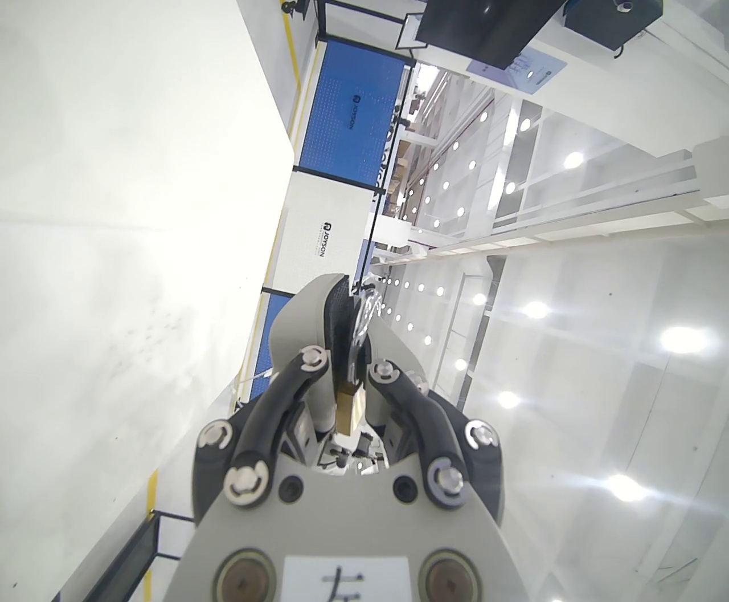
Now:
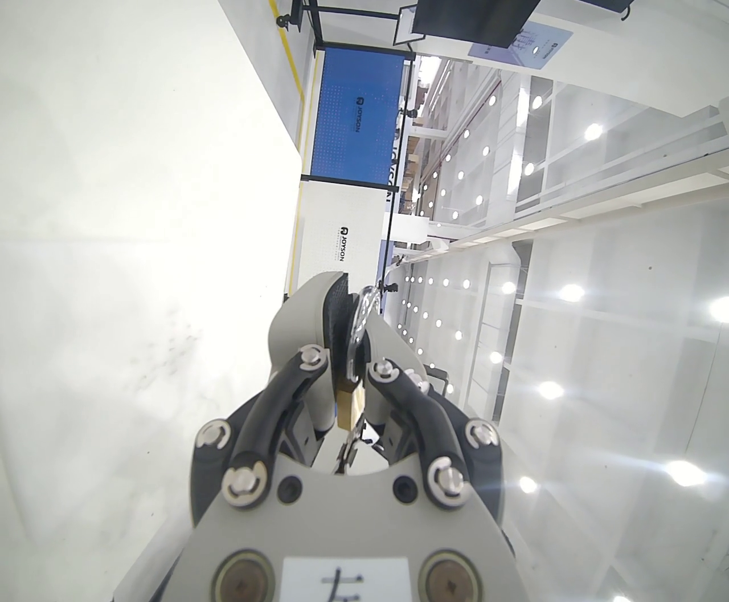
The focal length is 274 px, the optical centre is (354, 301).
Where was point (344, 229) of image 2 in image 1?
[327, 225]
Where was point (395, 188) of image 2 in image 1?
[382, 190]
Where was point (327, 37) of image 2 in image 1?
[330, 29]
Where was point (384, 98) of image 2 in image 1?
[381, 99]
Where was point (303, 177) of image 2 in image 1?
[293, 168]
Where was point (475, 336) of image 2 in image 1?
[443, 342]
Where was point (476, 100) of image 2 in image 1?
[468, 114]
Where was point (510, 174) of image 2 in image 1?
[492, 190]
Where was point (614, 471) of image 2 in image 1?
[560, 480]
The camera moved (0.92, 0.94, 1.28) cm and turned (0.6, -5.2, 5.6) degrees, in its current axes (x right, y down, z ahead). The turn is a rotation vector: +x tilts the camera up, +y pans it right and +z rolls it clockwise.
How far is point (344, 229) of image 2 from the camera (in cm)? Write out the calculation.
In image 1: (327, 225)
Lens distortion: small
Corrected for the turn = (327, 225) rotated by (-0.6, 5.2, -5.6) degrees = (345, 230)
Parallax in x = 345 - 344 = 1 px, too small to triangulate
Depth ≈ 316.5 cm
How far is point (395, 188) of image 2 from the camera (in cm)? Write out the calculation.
In image 1: (382, 190)
Lens distortion: small
Corrected for the turn = (382, 190) rotated by (-0.6, 5.2, -5.6) degrees = (396, 189)
Parallax in x = 396 - 395 = 1 px, too small to triangulate
Depth ≈ 308.8 cm
